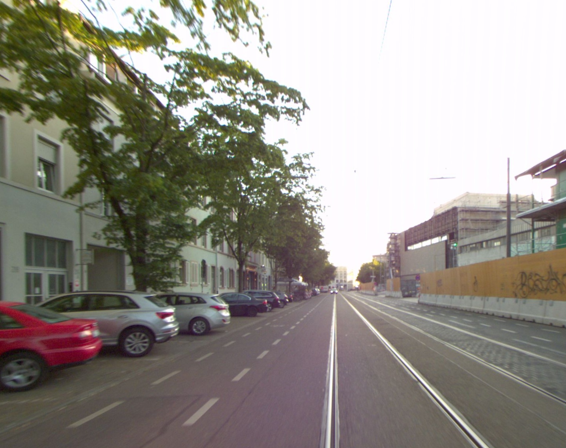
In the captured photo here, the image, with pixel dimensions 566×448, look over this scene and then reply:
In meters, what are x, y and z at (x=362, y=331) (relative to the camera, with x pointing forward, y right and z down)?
(12.79, 3.04, 4.02)

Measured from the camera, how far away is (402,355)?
795 cm

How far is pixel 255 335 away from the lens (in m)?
12.8

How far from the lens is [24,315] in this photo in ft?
22.4

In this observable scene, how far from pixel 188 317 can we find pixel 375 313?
505 inches

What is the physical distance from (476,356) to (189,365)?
678 cm

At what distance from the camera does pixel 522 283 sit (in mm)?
14893

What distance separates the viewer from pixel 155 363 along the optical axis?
8743 millimetres

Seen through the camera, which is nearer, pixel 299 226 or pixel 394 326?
pixel 394 326

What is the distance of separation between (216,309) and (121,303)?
4.05m

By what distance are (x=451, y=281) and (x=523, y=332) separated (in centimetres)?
1413

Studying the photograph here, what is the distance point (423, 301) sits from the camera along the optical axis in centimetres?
3265

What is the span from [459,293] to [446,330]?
1261 cm

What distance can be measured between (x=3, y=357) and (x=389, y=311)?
21.2 metres

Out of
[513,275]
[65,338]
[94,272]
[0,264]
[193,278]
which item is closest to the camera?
[65,338]

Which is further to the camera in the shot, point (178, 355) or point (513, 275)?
point (513, 275)

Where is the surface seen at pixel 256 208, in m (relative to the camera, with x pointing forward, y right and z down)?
(21.04, -1.29, -0.70)

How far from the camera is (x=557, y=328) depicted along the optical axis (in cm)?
1187

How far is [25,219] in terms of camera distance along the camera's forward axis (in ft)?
45.6

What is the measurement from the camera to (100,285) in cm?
1931

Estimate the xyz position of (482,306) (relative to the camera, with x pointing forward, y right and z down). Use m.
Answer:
(18.92, 11.66, 4.69)

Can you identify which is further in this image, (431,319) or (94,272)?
(94,272)

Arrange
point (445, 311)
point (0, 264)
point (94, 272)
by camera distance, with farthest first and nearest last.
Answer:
point (445, 311) → point (94, 272) → point (0, 264)
